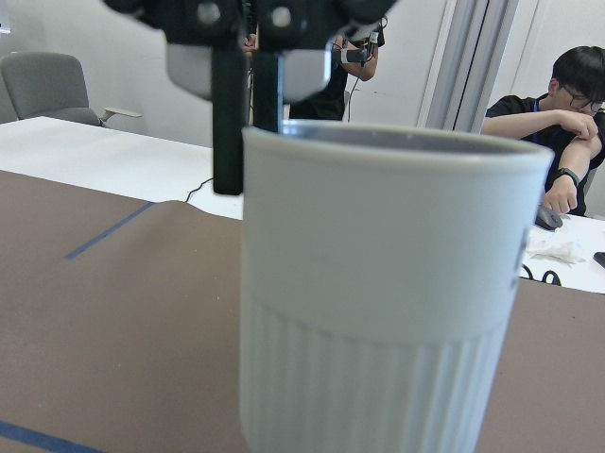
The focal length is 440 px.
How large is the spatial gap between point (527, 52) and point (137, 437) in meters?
2.431

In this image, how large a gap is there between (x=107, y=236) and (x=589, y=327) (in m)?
0.591

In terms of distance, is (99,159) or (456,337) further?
(99,159)

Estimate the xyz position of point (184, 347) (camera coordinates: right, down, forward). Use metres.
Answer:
(-0.105, 0.109, 0.388)

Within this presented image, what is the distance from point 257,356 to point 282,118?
2.45 inches

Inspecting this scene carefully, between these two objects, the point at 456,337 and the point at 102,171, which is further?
the point at 102,171

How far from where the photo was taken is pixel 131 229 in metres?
0.577

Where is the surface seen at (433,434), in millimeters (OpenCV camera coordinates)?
(32, 51, 107)

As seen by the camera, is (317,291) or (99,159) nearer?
(317,291)

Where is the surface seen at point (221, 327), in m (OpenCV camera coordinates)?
(-0.079, 0.099, 0.420)

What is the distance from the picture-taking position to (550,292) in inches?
22.48

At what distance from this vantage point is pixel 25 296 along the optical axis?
423 mm

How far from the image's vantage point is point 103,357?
0.364 metres

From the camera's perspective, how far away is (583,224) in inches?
45.25

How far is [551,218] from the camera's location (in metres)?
1.095

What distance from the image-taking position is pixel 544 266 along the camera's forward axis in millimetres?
880

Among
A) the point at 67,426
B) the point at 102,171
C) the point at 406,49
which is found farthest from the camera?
the point at 406,49

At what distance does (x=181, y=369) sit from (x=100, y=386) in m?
0.062

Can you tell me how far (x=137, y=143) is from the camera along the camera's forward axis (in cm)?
128.9

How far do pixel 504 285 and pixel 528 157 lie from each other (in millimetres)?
30

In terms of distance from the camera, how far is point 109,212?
61.6 centimetres

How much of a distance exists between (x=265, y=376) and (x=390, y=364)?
0.034m

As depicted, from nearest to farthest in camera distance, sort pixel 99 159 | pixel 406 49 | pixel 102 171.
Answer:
pixel 102 171 < pixel 99 159 < pixel 406 49
